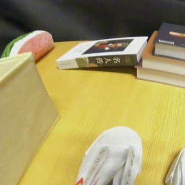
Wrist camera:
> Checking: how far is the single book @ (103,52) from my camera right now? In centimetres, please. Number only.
49.7
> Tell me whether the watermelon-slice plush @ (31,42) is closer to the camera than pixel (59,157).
no
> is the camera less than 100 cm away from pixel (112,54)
yes
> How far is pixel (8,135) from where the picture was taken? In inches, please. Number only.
9.6
